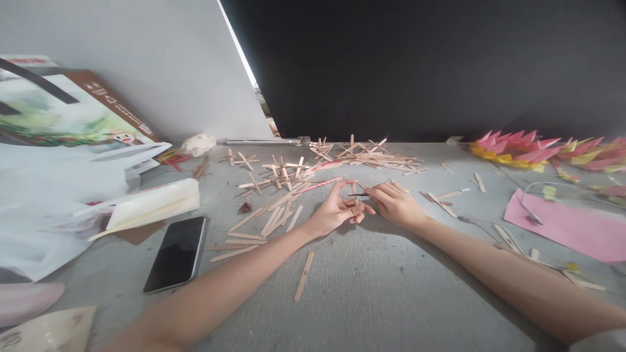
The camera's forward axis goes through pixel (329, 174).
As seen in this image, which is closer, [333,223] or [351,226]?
[333,223]

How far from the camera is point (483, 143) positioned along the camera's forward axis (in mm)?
510

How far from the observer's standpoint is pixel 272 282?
0.280 m

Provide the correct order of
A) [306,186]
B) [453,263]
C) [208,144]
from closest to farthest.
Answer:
[453,263] < [306,186] < [208,144]

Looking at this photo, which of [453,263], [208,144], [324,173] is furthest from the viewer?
[208,144]

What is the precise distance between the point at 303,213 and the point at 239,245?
0.515 ft

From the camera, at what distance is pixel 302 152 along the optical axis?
23.52 inches

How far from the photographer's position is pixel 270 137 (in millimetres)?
606

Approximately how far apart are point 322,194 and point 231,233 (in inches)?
9.59

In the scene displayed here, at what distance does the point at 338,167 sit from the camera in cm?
50.8

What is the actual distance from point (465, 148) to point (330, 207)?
23.52 inches

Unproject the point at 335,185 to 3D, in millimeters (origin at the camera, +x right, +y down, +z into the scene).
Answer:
(13, 33, 345)

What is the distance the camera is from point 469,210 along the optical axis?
379 millimetres

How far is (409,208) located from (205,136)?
29.13 inches

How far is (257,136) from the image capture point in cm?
61.0

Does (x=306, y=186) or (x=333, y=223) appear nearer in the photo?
(x=333, y=223)

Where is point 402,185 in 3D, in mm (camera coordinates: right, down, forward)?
(209, 39, 444)

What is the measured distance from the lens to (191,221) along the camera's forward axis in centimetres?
49.3

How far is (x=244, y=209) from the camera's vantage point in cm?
39.4

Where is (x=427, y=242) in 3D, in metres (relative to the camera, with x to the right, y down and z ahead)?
(0.205, 0.189, 0.322)

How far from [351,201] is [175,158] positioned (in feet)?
2.243

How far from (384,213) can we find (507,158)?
19.78 inches

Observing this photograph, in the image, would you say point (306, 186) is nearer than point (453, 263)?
No
